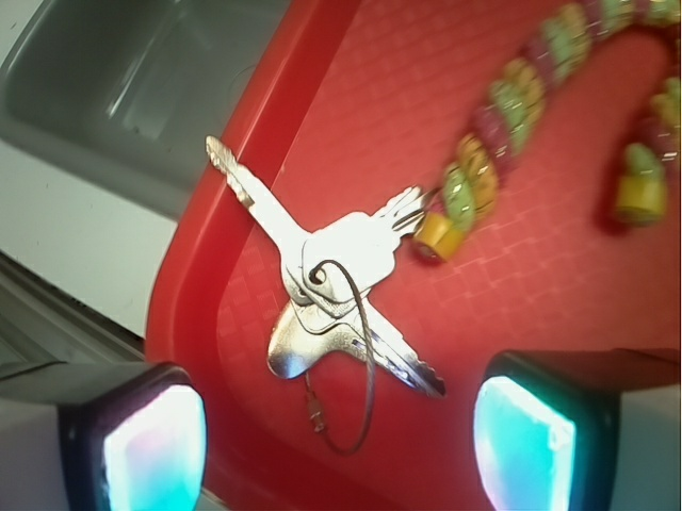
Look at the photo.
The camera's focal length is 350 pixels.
what depth is the keys at (330, 277) at
A rough figure will do. 11 centimeters.
So how far away from us is the spot at pixel (390, 158) in this picture? A rough figure will do. 12 centimeters.
How much distance separates the camera from the spot at pixel (477, 37)? A rough figure will do. 12 centimeters.
